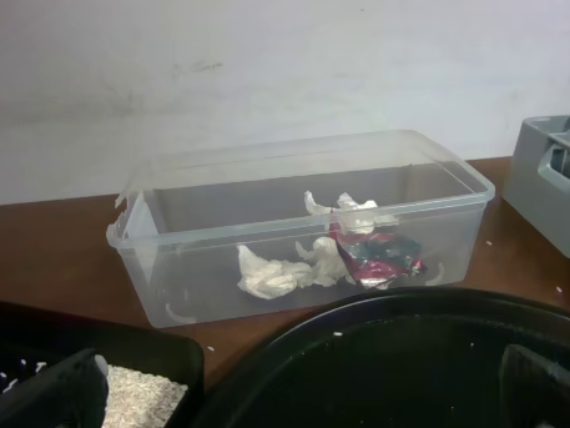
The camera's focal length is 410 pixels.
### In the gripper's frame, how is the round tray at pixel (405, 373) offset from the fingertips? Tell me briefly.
Move 74 millimeters right, 154 millimeters down and 146 millimeters forward.

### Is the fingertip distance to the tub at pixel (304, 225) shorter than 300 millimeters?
yes

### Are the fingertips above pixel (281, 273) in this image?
No.

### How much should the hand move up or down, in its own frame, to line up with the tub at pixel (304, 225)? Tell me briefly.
Go 63 millimeters down.

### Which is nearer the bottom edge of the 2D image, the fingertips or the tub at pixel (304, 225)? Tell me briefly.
The fingertips are closer to the bottom edge than the tub at pixel (304, 225).

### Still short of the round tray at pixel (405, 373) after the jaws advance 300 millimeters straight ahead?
no

